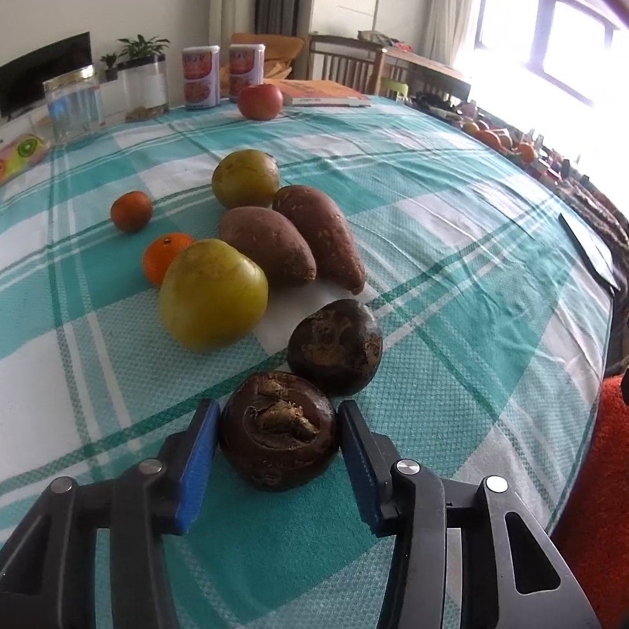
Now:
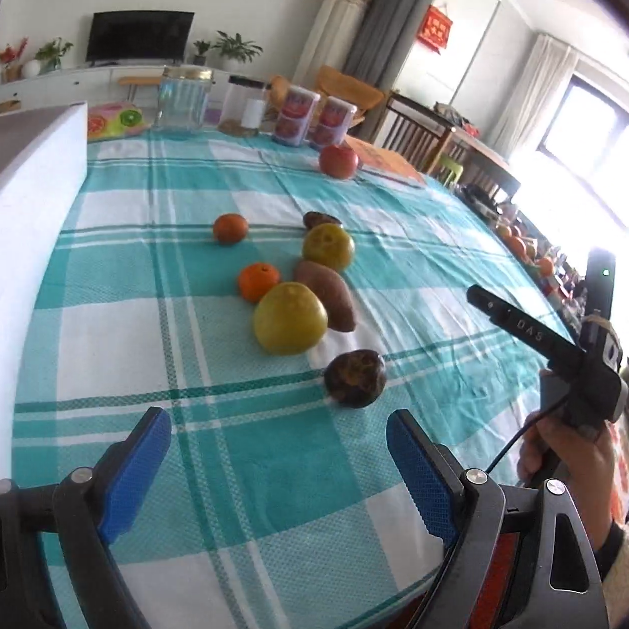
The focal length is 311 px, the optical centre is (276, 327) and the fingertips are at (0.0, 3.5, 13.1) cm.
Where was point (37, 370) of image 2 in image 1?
out of view
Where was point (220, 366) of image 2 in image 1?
[140, 393]
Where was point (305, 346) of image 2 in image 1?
[244, 325]
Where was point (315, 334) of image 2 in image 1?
[249, 302]
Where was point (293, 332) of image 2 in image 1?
[212, 311]
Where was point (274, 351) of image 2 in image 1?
[203, 347]
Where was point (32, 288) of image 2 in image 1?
out of view
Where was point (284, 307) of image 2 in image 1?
[184, 282]
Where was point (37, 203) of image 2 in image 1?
out of view
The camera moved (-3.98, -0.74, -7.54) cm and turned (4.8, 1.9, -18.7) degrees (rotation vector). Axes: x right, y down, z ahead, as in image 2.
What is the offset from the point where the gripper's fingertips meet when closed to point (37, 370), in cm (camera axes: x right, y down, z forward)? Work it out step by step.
Same point in image 1: out of view, so can't triangulate
Depth by eye ≈ 15.7 cm
Right of the camera ≈ -15.6 cm
Down from the camera ≈ 2.8 cm
Offset = (right, down, depth) − fingertips = (-15.6, 2.8, 15.7) − (0.0, 3.5, 13.1) = (-15.6, -0.7, 2.6) cm
Is that point where the fingertips would close? no
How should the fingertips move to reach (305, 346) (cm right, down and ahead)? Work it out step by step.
Same point in image 1: (244, 325)
Lens distortion: small
Without the rotation = (244, 325) rotated by (-4.8, -1.9, 18.7) degrees = (232, 339)
Shift in x = 232 − 305 = -73 px
Pixels from centre = 232 − 276 = -44 px
Depth = (focal length × move right − pixels from centre × move ahead) / shift = (311 × (-3.98) − (-44) × (-7.54)) / (-73) = (-1237.78 − 331.76) / (-73) = -1569.54 / (-73) = 21.5 cm
Right of the camera = (x − centre x) × depth / focal length = (305 − 276) × 21.5 / 311 = 2.0 cm
Down from the camera = (y − centre y) × depth / focal length = (346 − 327) × 21.5 / 311 = 1.3 cm
Offset = (right, down, depth) − fingertips = (2.0, 1.3, 21.5) − (0.0, 3.5, 13.1) = (2.0, -2.2, 8.4) cm
Is that point where the fingertips would close? no
